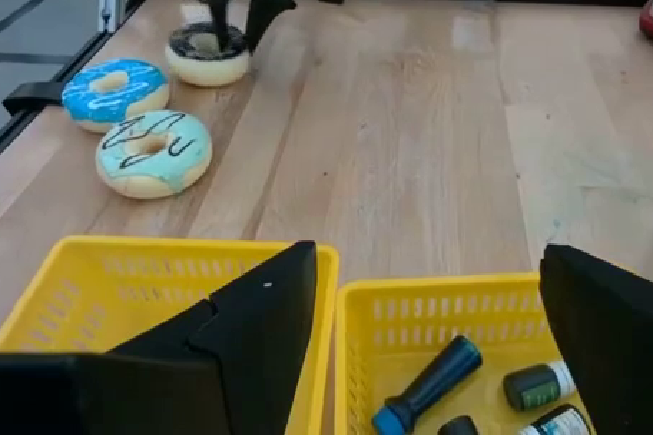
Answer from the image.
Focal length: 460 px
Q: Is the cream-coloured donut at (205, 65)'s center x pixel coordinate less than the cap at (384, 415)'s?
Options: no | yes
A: yes
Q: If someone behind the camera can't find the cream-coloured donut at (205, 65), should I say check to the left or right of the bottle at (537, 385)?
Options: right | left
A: left
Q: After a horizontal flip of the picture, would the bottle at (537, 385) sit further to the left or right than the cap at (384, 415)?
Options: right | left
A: left
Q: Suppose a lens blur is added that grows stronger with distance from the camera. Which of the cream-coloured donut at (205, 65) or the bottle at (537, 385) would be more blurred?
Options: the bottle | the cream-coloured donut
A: the cream-coloured donut
